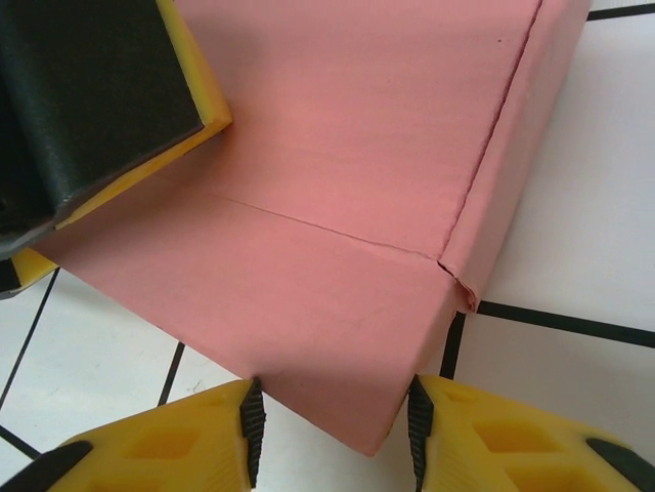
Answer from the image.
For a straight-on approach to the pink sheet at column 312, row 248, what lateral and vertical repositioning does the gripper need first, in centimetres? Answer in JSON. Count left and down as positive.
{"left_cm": 1, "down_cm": -3}
